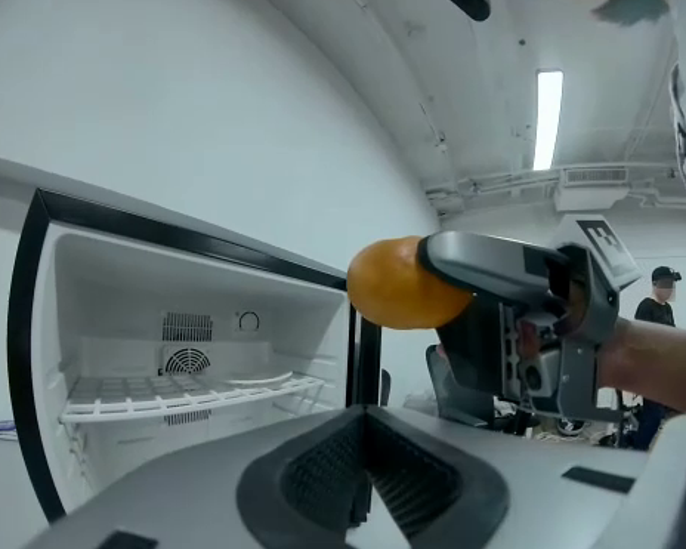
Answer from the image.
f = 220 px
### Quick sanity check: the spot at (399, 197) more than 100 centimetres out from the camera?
yes

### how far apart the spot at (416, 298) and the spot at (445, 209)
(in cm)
408 centimetres

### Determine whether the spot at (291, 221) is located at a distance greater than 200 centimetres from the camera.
no

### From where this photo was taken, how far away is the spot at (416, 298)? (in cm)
12 centimetres

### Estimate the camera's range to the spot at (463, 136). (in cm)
220 centimetres

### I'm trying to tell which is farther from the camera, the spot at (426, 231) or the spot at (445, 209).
the spot at (445, 209)

